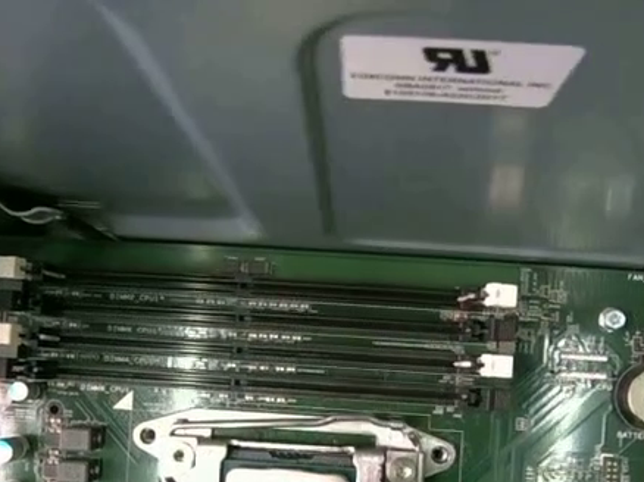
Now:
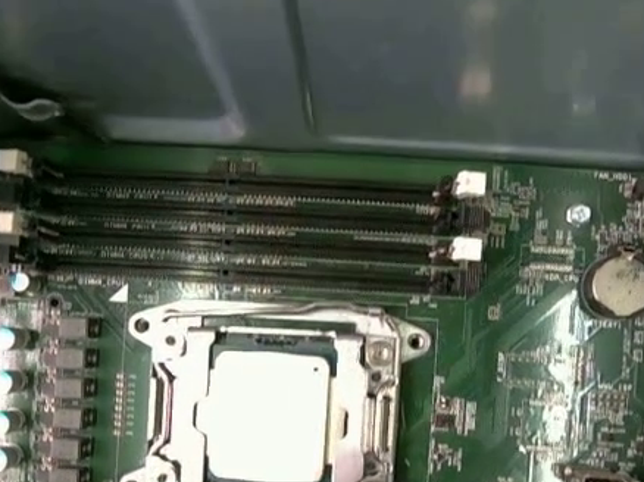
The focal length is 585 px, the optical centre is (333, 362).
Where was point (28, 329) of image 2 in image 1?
[27, 437]
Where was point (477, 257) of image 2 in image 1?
[508, 375]
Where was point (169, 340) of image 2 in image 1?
[178, 454]
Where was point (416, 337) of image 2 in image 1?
[440, 449]
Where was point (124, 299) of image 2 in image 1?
[129, 406]
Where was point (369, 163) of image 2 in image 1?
[390, 264]
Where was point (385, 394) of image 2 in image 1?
out of view
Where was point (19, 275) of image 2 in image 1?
[17, 384]
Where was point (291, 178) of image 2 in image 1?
[307, 281]
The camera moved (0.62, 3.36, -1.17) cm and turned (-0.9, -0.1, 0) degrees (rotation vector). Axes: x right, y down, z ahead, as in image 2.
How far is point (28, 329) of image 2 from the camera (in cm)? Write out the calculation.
Match in image 1: (27, 437)
Lens distortion: small
Without the rotation = (27, 437) rotated by (0.9, 0.1, 0) degrees = (29, 428)
Parallax in y = 428 - 329 = 99 px
Pixels from centre = 428 - 362 = 66 px
Depth = (focal length · move down - pixels from centre · move ahead) / parallax = (585 · 3.36 - 66 · (-1.17)) / 99 = (1965.6 - (-77.22)) / 99 = 2042.82 / 99 = 20.6 cm
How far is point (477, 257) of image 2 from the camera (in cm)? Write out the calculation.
Match in image 1: (508, 375)
Lens distortion: small
Without the rotation = (508, 375) rotated by (0.9, 0.1, 0) degrees = (509, 366)
Parallax in y = 366 - 257 = 109 px
Pixels from centre = 366 - 362 = 4 px
Depth = (focal length · move down - pixels from centre · move ahead) / parallax = (585 · 3.36 - 4 · (-1.17)) / 109 = (1965.6 - (-4.68)) / 109 = 1970.28 / 109 = 18.1 cm
